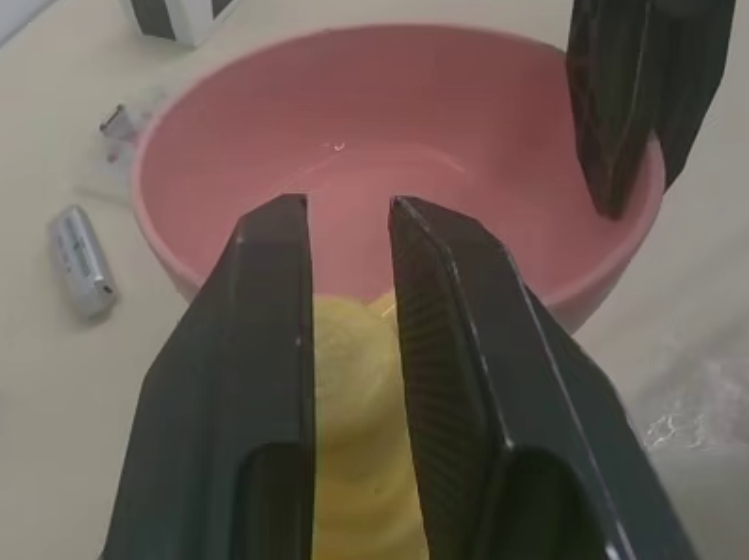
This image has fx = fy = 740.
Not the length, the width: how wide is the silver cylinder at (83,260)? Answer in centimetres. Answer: 2.8 cm
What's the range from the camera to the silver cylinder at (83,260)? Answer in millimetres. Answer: 383 mm
